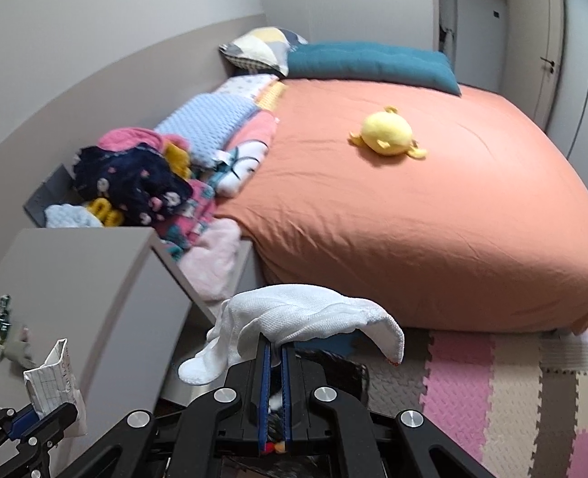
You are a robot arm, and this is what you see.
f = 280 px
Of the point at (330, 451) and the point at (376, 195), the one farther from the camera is the point at (376, 195).
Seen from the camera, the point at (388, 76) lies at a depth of 143 cm.
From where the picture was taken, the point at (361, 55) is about 142 cm away.
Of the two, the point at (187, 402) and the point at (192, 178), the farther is the point at (192, 178).
